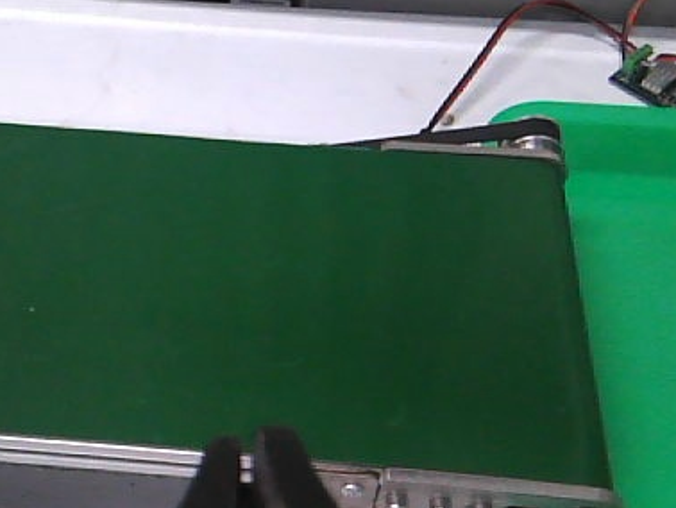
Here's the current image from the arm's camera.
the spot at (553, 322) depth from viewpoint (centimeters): 34.2
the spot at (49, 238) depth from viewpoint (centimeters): 34.5
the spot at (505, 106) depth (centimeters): 51.2
